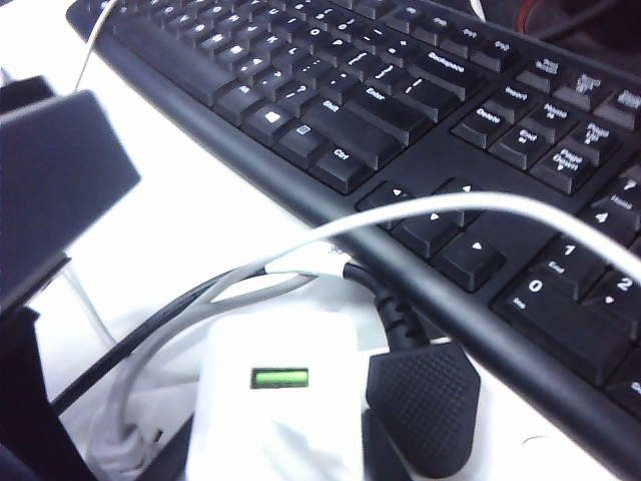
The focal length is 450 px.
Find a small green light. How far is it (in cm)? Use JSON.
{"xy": [278, 377], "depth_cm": 9.2}
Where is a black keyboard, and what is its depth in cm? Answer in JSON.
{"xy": [421, 111], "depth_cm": 20.6}
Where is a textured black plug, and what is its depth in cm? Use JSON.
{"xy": [421, 406], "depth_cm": 13.6}
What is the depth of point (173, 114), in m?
0.25
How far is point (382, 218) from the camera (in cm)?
17.6
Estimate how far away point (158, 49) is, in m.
0.27
